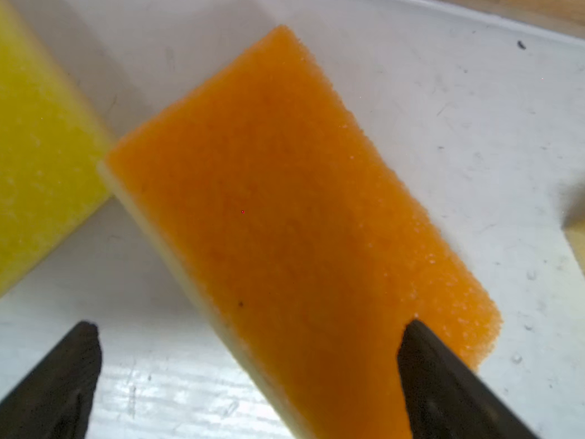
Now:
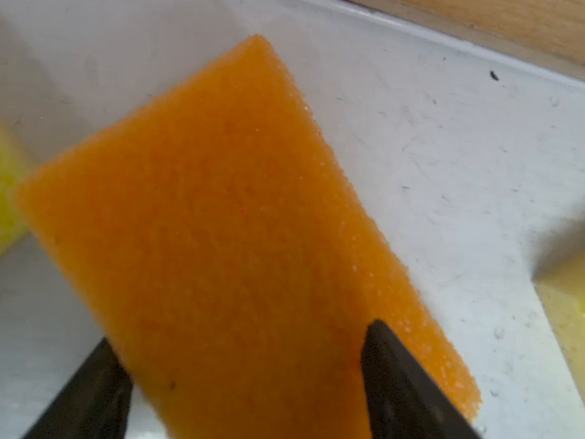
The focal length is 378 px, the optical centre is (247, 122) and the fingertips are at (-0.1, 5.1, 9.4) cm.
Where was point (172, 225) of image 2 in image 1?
[227, 177]
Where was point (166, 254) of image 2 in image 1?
[225, 200]
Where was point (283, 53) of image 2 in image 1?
[305, 38]
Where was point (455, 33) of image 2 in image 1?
[483, 8]
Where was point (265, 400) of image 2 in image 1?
[317, 318]
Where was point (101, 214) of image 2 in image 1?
[173, 170]
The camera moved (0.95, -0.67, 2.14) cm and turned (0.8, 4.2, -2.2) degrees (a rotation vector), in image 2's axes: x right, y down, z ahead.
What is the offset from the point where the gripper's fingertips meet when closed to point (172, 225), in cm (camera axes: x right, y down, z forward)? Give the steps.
Same point in image 1: (227, 177)
Lens distortion: small
With the camera's turn undone = (227, 177) rotated by (-0.8, -4.2, 2.2) degrees = (197, 181)
Parallax in y = 181 − 225 = -44 px
Pixels from centre = 181 − 122 = 59 px
Depth = (focal length × move down − pixels from centre × move ahead) ÷ parallax = (378 × (-0.67) − 59 × 2.14) ÷ (-44) = (-253.26 − 126.26) ÷ (-44) = -379.52 ÷ (-44) = 8.6 cm
Right of the camera = (x − centre x) × depth ÷ focal length = (172 − 247) × 8.6 ÷ 378 = -1.7 cm
Down from the camera = (y − centre y) × depth ÷ focal length = (225 − 122) × 8.6 ÷ 378 = 2.3 cm
From the fingertips = (right, down, depth) − fingertips = (-1.7, 2.3, 8.6) − (-0.1, 5.1, 9.4) = (-1.6, -2.8, -0.8) cm
If I closed now, would that point be between the fingertips? no
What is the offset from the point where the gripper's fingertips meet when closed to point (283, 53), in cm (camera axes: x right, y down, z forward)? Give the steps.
Same point in image 1: (305, 38)
Lens distortion: small
With the camera's turn undone = (305, 38) rotated by (-0.8, -4.2, 2.2) degrees = (280, 46)
Parallax in y = 46 − 53 = -7 px, too small to triangulate
Estimated depth ≈ 12.5 cm
Right of the camera ≈ 1.2 cm
Down from the camera ≈ -2.1 cm
From the fingertips = (right, down, depth) − fingertips = (1.2, -2.1, 12.5) − (-0.1, 5.1, 9.4) = (1.3, -7.2, 3.1) cm
If I closed now, would that point be between the fingertips? no
